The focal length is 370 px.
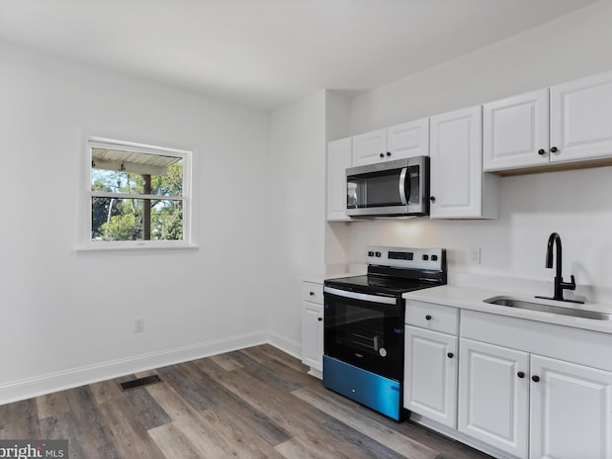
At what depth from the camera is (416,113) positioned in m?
3.05

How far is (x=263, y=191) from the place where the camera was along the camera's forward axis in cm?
412

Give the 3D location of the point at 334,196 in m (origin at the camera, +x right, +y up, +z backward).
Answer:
(0.26, 0.30, -3.33)

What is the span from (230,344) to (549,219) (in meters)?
3.05

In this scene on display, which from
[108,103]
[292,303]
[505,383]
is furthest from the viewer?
[292,303]

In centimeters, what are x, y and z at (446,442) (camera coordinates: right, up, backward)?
(84, -127, -218)

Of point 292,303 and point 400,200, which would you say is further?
point 292,303

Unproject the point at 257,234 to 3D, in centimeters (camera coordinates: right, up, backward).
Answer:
(-54, -6, -408)

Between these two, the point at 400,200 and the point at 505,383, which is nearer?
the point at 505,383

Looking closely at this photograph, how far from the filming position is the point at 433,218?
2646 millimetres

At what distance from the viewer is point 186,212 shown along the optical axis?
11.9 ft

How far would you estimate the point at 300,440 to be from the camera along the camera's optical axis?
87.3 inches

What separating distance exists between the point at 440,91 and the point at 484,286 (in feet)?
5.05

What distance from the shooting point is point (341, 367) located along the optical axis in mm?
2759

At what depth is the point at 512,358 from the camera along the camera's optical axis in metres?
1.90

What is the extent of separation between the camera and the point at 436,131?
8.40 ft

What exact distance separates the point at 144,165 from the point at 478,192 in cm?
283

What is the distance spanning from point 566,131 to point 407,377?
171 cm

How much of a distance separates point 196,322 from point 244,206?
1.30 meters

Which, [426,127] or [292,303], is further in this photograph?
[292,303]

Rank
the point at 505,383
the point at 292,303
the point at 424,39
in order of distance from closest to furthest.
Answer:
the point at 505,383 → the point at 424,39 → the point at 292,303

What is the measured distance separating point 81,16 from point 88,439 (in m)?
2.61

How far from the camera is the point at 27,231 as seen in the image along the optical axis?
2.73 metres
